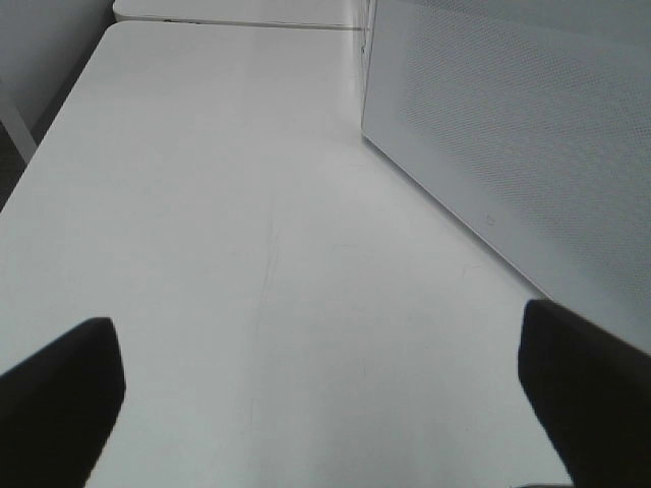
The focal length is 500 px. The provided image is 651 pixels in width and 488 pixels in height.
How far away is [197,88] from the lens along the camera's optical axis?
0.60 meters

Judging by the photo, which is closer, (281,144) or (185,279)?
(185,279)

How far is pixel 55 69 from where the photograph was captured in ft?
2.10

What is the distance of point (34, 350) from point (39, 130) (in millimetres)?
342

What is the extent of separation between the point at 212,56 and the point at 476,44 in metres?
0.39

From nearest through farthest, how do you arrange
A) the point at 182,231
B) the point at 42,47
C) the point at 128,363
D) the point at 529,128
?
1. the point at 529,128
2. the point at 128,363
3. the point at 182,231
4. the point at 42,47

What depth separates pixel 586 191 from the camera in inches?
12.75

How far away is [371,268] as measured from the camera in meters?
0.44

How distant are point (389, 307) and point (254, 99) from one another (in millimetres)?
310

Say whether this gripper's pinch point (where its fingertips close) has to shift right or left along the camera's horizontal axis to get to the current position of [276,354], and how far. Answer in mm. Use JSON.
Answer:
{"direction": "left", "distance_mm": 36}

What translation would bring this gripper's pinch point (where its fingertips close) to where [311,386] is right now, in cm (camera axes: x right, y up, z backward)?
(-0.9, -8.9, -24.7)

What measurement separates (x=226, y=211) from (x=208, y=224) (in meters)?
0.02

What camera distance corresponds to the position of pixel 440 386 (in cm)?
37.0

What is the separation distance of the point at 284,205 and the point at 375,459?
238mm

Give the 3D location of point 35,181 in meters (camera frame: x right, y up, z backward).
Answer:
(-0.283, 0.040, -0.497)

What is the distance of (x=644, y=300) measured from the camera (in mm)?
316

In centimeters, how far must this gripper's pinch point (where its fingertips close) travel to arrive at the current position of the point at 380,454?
25.4

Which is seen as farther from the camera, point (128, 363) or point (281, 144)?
point (281, 144)

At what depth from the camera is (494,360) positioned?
0.38 m

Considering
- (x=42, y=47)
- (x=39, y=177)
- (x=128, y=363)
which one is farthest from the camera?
(x=42, y=47)

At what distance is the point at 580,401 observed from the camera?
0.323 feet

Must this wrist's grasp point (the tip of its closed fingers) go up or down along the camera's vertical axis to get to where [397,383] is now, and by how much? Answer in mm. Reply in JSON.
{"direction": "down", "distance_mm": 88}

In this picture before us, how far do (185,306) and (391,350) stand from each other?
0.17 m

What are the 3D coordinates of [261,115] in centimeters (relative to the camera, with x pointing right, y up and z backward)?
(-7.0, 12.1, -57.1)

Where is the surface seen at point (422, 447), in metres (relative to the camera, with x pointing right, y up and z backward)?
(0.067, -0.153, -0.343)

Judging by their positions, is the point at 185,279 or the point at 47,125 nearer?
the point at 185,279

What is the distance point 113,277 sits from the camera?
0.43 meters
